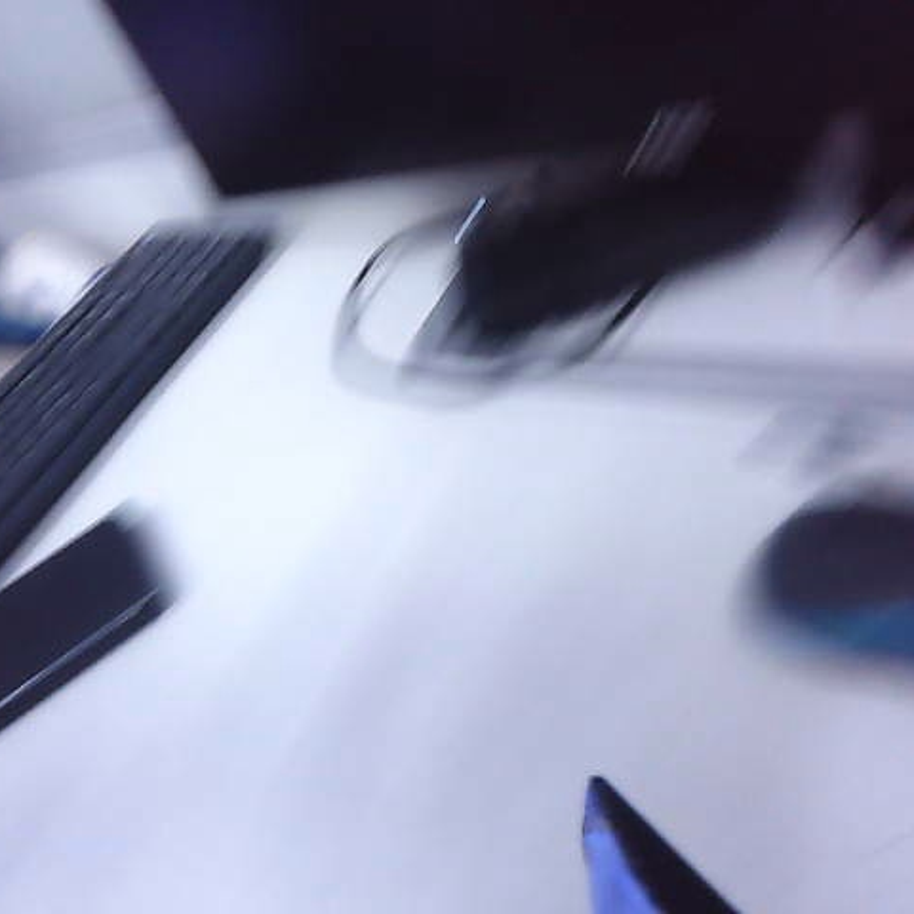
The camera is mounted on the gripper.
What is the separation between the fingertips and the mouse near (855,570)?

22.6 cm

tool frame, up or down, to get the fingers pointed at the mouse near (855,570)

down

